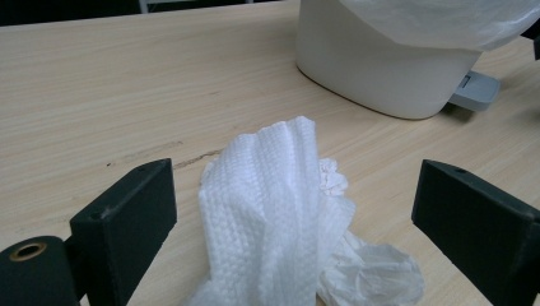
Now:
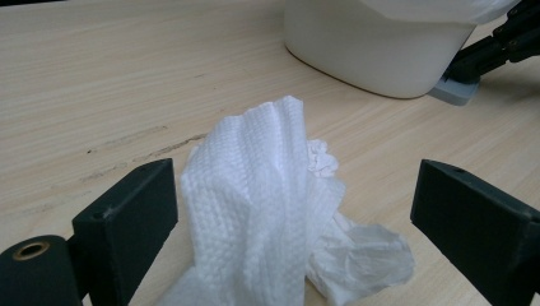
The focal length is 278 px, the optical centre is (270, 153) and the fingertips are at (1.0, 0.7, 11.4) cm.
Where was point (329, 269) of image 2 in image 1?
[339, 287]
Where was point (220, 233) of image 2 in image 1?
[236, 249]
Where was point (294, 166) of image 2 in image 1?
[307, 184]
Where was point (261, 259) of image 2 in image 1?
[274, 275]
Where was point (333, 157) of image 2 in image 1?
[342, 176]
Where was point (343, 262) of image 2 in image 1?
[353, 280]
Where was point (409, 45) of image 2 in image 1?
[418, 69]
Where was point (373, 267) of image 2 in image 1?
[383, 286]
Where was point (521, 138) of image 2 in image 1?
[530, 161]
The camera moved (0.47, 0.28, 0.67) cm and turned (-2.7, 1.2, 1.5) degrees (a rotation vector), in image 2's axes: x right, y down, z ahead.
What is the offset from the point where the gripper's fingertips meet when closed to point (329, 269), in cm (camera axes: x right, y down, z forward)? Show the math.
In image 1: (339, 287)
Lens distortion: small
With the camera's turn undone = (339, 287) rotated by (2.7, -1.2, -1.5) degrees = (335, 269)
Parallax in x = 335 - 329 = 6 px, too small to triangulate
Estimated depth ≈ 13.2 cm
Right of the camera = (x - centre x) × depth / focal length = (329 - 270) × 13.2 / 278 = 2.8 cm
Down from the camera = (y - centre y) × depth / focal length = (269 - 153) × 13.2 / 278 = 5.5 cm
From the fingertips = (right, down, depth) - fingertips = (2.8, 5.5, 13.2) - (1.0, 0.7, 11.4) = (1.8, 4.8, 1.8) cm
Between the fingers? no
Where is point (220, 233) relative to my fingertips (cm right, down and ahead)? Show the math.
In image 1: (236, 249)
Lens distortion: small
With the camera's turn undone = (236, 249) rotated by (2.7, -1.2, -1.5) degrees = (233, 236)
Parallax in x = 233 - 220 = 13 px
Pixels from centre = 233 - 270 = -37 px
Depth = (focal length × move right - pixels from centre × move ahead) / parallax = (278 × 0.47 - (-37) × 0.67) / 13 = (130.66 - (-24.79)) / 13 = 155.45 / 13 = 12.0 cm
Right of the camera = (x - centre x) × depth / focal length = (220 - 270) × 12.0 / 278 = -2.2 cm
Down from the camera = (y - centre y) × depth / focal length = (233 - 153) × 12.0 / 278 = 3.5 cm
From the fingertips = (right, down, depth) - fingertips = (-2.2, 3.5, 12.0) - (1.0, 0.7, 11.4) = (-3.2, 2.8, 0.6) cm
Between the fingers? no
